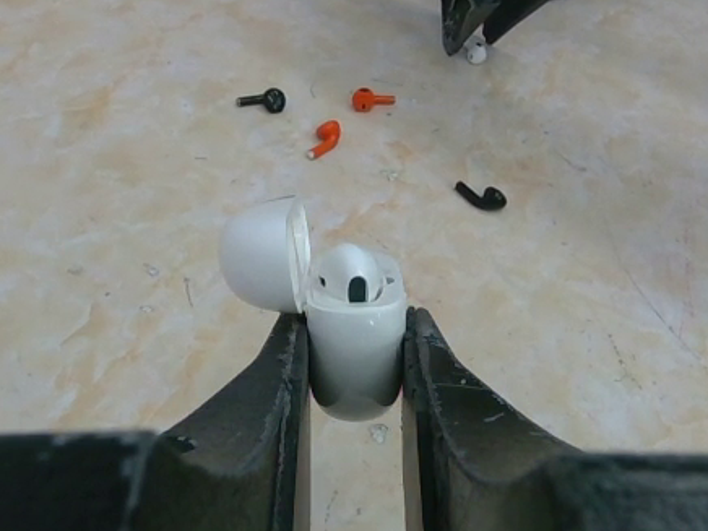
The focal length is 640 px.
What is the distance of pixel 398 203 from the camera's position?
378 millimetres

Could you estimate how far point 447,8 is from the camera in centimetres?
45.6

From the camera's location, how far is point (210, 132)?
409 millimetres

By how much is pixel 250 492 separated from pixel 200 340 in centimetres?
25.5

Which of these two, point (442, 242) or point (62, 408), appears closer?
point (62, 408)

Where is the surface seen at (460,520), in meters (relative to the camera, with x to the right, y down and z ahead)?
(0.011, 0.025, 0.064)

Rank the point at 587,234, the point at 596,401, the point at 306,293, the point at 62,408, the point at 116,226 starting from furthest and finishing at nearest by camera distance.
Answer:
the point at 587,234 > the point at 116,226 > the point at 596,401 > the point at 62,408 > the point at 306,293

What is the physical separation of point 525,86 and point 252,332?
0.29m

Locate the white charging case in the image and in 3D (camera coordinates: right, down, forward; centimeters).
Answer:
(354, 323), at (0.0, 1.1, 12.0)

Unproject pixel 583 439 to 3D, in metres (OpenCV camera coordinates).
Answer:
(0.104, 0.079, 0.289)

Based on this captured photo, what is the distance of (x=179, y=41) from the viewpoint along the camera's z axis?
47.6 centimetres

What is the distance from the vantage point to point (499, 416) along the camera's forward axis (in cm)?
8.5

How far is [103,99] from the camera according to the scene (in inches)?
16.64

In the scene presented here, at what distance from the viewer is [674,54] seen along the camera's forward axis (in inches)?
20.38

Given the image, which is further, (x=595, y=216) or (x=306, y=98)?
(x=306, y=98)

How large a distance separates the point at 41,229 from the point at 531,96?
33.9 centimetres

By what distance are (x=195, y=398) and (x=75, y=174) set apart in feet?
0.56

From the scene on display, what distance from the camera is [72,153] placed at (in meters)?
0.39
